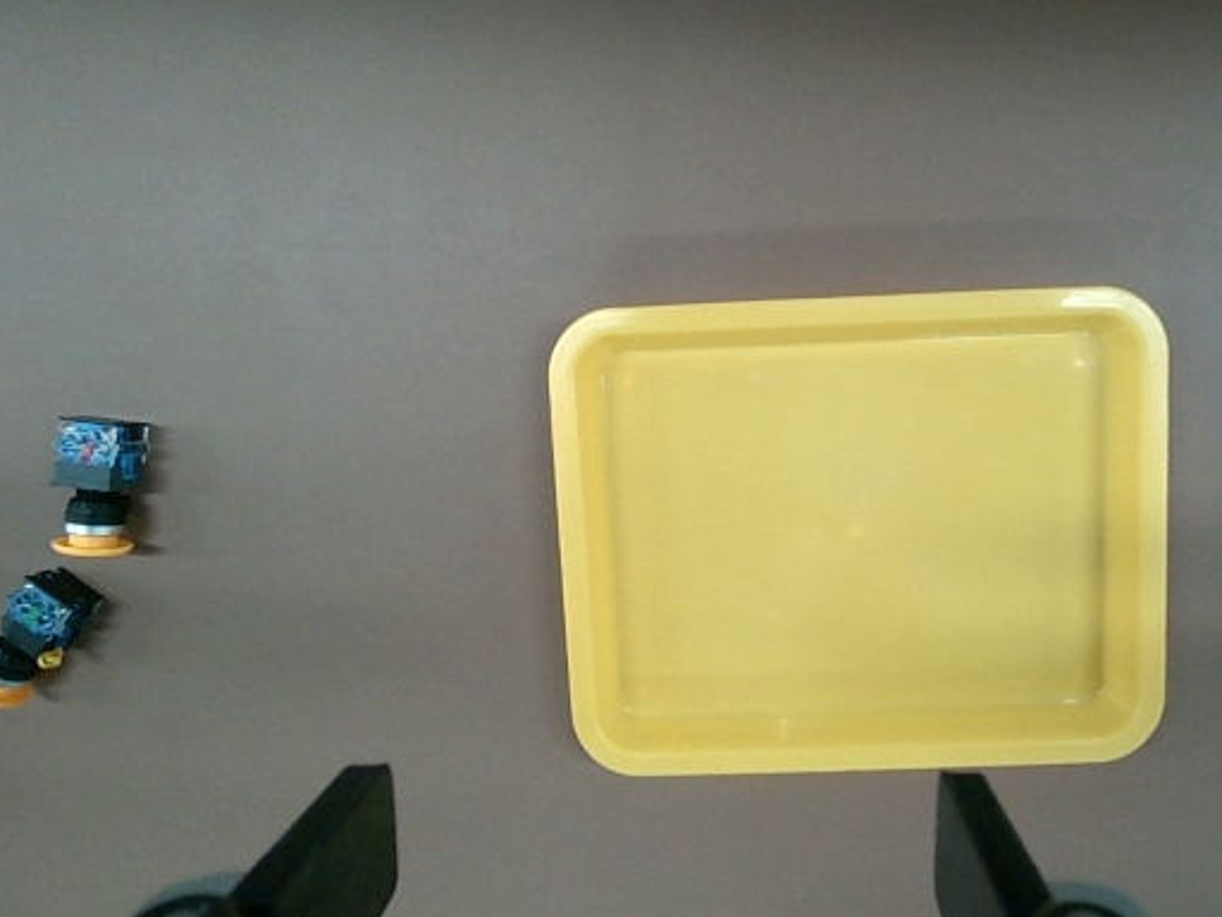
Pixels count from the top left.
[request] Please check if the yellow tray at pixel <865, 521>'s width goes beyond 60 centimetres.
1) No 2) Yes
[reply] 1)
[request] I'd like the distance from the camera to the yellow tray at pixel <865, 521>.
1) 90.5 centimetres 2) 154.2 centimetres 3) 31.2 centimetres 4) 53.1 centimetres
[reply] 4)
